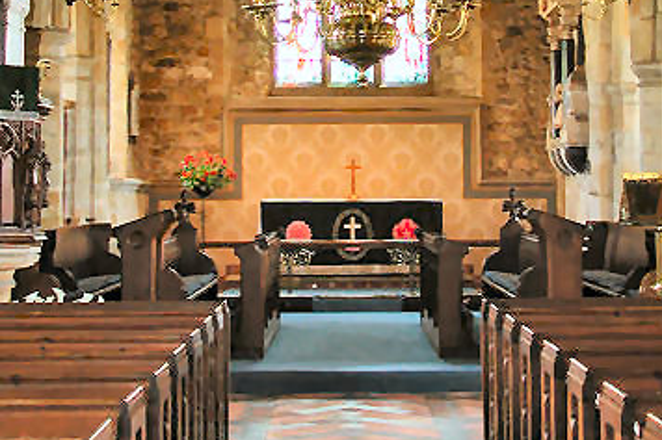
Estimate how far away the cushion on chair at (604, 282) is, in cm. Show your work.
Opposite edges: (582, 280), (626, 285)
Physical size ≈ 29.5 cm
Size in the image = sqrt((626 - 582)^2 + (285 - 280)^2) = 44 px
Focal length ≈ 1350 px
Depth = focal length * physical size / size in the image = 1350 * 29.5 / 44 = 905.1 cm
